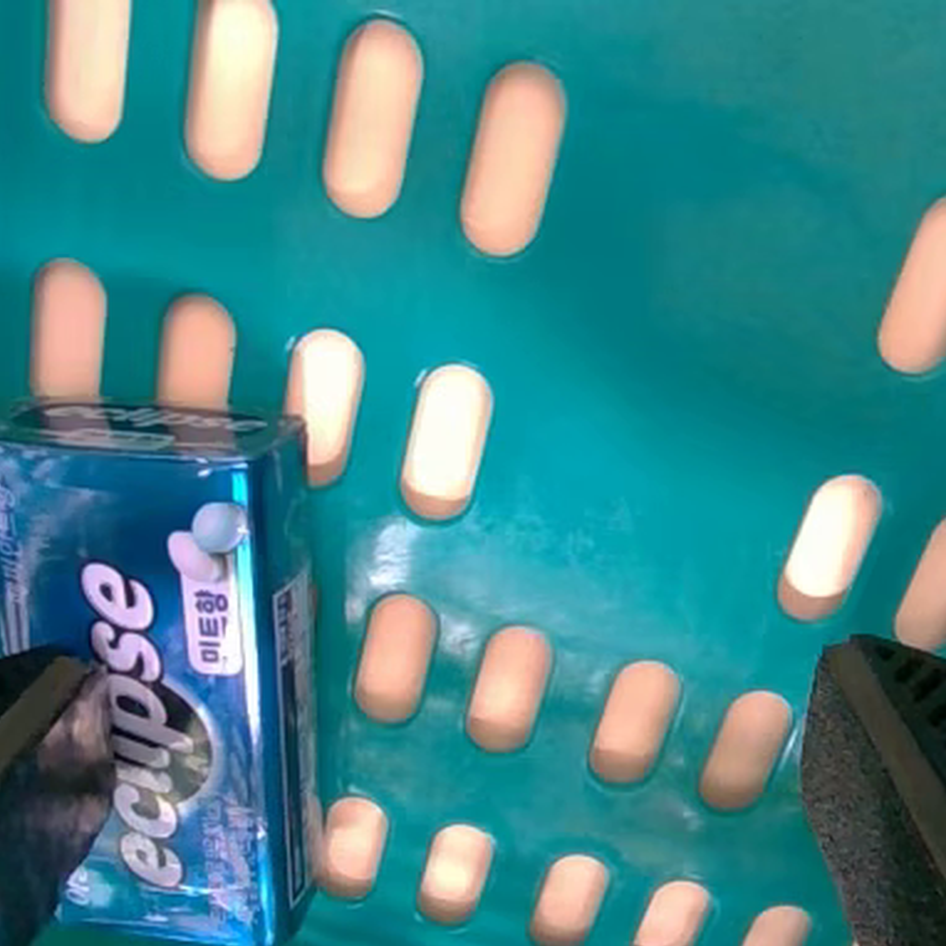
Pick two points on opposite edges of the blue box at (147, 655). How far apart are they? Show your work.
True size: about 7.7 cm
Edge pixels: (132, 407), (164, 933)
Apparent size = sqrt((164 - 132)^2 + (933 - 407)^2) = 527 px
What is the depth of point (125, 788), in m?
0.133
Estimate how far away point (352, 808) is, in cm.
15.7
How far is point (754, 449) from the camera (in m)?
0.132
